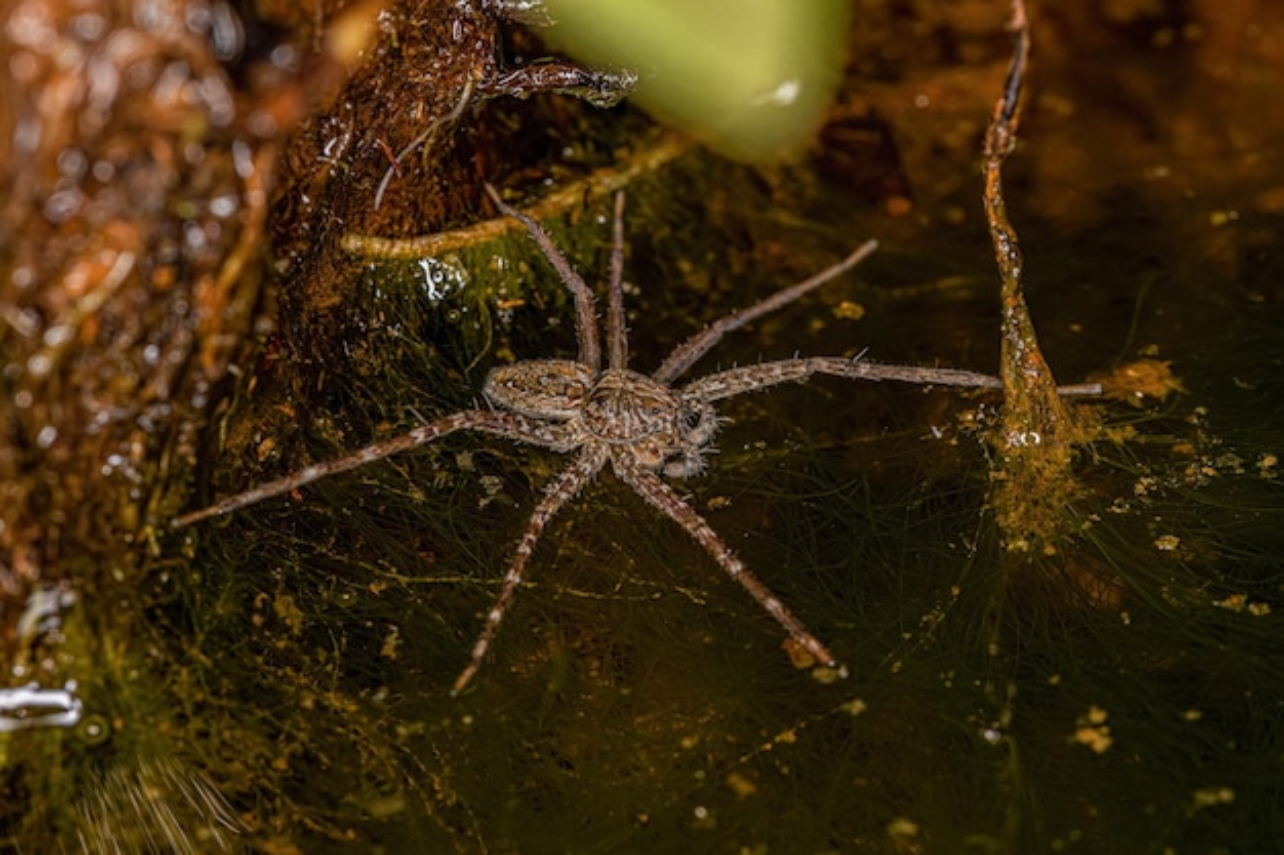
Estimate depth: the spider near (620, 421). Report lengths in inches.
5.9
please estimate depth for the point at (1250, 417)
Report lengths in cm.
15.3
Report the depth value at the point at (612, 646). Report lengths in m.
0.139
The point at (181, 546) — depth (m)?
0.136
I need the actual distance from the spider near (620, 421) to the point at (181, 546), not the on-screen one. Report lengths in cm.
3.3
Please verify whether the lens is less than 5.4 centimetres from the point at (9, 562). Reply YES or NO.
NO.
